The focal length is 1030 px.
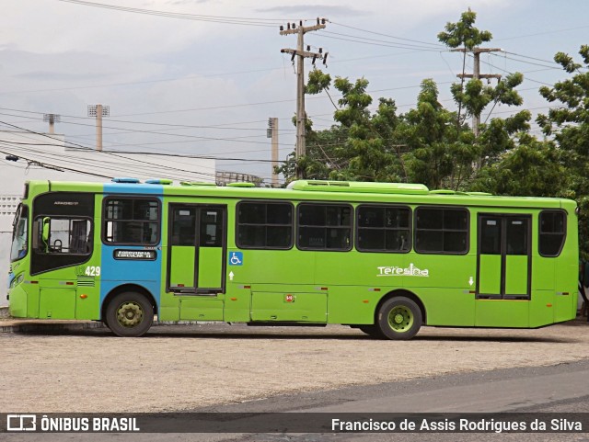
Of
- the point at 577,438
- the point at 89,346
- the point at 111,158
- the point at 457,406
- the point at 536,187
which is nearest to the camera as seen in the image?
the point at 577,438

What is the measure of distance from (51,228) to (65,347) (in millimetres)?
3460

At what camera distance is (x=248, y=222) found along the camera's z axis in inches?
844

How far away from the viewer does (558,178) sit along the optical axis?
1161 inches

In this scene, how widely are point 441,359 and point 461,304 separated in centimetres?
465

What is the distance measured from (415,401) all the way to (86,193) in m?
10.8

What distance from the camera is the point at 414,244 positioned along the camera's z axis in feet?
72.3

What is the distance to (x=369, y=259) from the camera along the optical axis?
21828 mm

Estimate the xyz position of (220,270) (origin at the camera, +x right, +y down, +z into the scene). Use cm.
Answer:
(-153, 102, 2116)

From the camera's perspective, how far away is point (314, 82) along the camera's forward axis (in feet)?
111

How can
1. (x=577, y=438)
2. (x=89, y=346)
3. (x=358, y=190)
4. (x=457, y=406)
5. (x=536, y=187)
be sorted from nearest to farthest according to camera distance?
(x=577, y=438) → (x=457, y=406) → (x=89, y=346) → (x=358, y=190) → (x=536, y=187)

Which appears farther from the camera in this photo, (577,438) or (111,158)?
(111,158)

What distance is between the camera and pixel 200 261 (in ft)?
69.3

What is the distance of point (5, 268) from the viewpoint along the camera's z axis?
2623 centimetres

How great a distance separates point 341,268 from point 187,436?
1255 centimetres

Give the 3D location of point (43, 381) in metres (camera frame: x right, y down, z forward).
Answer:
(-3.21, 2.06, 13.15)

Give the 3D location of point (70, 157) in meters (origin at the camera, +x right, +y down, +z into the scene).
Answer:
(-13.85, -3.92, 63.47)

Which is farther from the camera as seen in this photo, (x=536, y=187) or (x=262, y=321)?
(x=536, y=187)

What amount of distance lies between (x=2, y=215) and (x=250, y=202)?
32.6ft

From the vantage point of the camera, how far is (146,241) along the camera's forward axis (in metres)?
21.0

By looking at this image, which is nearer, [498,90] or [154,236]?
[154,236]

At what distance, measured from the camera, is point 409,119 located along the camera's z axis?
1230 inches

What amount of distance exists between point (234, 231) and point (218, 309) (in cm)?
165
